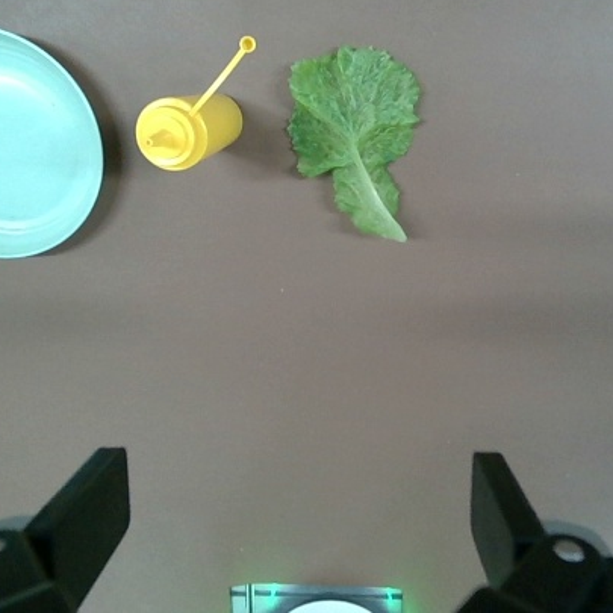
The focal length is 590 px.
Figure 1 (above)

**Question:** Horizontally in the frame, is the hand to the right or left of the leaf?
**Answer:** left

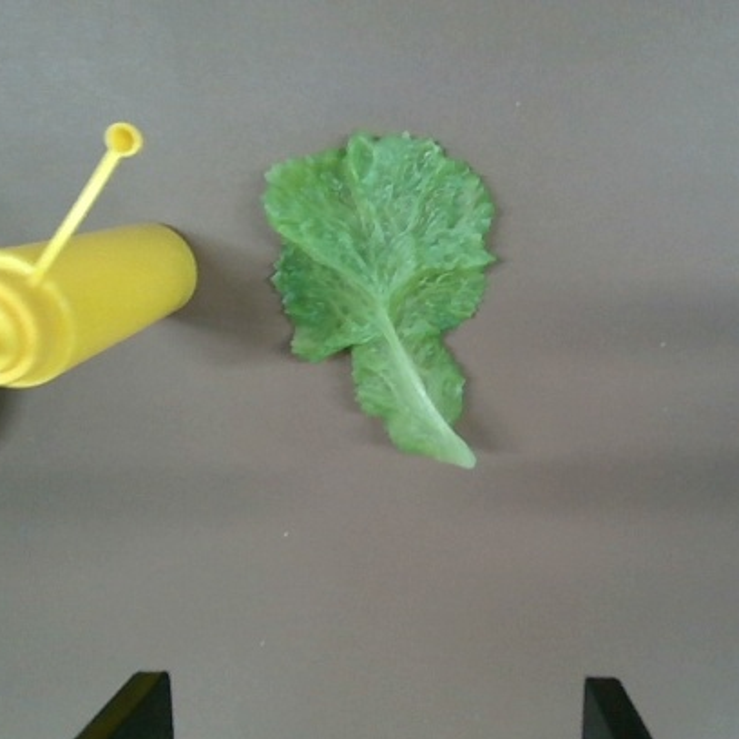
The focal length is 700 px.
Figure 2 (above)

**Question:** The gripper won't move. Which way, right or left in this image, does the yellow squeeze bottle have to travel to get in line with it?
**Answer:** right

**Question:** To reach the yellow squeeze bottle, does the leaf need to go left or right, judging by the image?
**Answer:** left

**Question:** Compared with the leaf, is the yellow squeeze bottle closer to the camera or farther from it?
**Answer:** closer

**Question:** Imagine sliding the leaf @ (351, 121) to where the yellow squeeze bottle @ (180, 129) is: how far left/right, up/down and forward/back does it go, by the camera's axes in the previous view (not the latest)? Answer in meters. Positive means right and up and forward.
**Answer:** -0.111, -0.032, -0.123

